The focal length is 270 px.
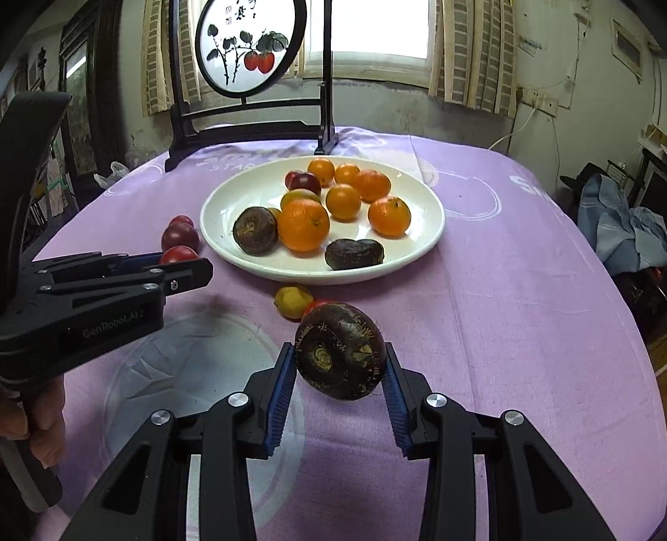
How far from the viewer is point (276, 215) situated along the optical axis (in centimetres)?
24.9

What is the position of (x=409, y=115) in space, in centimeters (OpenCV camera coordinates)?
(30.6, -63.8, 93.0)

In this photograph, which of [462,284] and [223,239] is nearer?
[462,284]

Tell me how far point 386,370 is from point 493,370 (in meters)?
0.11

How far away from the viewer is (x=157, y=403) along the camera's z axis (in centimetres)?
13.7

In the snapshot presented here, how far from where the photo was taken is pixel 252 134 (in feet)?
1.58

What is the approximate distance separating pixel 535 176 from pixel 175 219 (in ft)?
4.35

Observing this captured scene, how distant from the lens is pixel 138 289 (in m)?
0.09

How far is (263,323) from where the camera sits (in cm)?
19.1

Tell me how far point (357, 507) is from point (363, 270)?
0.492ft

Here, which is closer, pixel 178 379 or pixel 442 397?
pixel 442 397

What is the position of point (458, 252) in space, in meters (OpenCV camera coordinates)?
(0.127, -0.019, 0.250)

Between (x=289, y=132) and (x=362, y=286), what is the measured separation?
0.40 meters

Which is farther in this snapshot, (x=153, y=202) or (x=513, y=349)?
(x=153, y=202)

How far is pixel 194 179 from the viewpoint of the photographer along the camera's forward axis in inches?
15.37

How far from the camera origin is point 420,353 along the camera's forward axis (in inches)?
6.72

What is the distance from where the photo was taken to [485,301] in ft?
0.66

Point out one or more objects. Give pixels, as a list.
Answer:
- dark brown water chestnut (340, 356)
